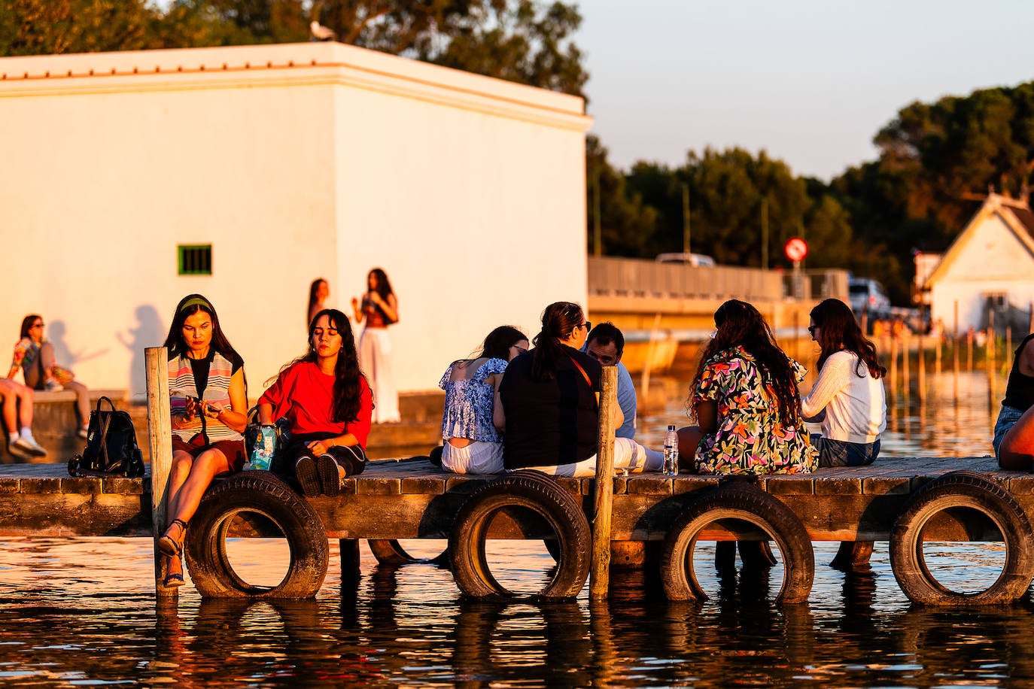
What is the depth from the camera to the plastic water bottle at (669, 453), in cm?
1141.4
